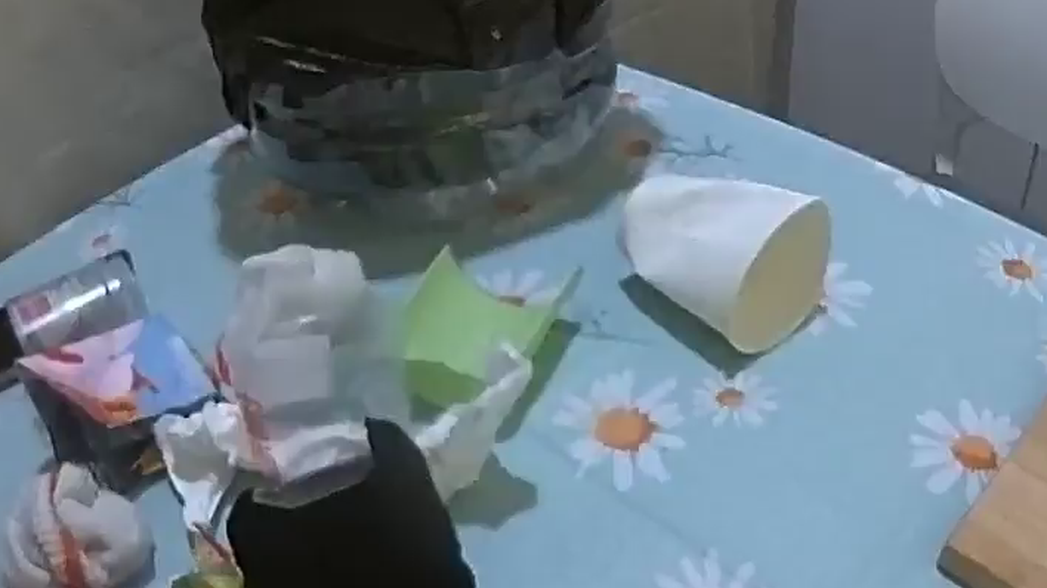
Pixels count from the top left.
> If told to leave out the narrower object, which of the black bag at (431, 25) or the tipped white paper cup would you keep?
The black bag
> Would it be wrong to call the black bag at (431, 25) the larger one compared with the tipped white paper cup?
No
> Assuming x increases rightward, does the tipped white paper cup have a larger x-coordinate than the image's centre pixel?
Yes
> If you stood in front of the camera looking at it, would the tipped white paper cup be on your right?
No
